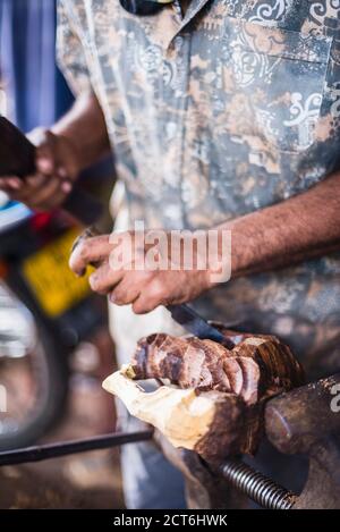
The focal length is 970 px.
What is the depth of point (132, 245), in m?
0.893
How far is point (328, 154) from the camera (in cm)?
93.9
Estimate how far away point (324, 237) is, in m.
0.939
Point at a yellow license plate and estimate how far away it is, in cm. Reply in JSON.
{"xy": [56, 276], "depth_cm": 171.8}
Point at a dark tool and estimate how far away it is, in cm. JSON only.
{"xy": [197, 324], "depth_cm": 92.4}
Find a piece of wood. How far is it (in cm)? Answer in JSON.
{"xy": [207, 390], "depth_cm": 83.0}
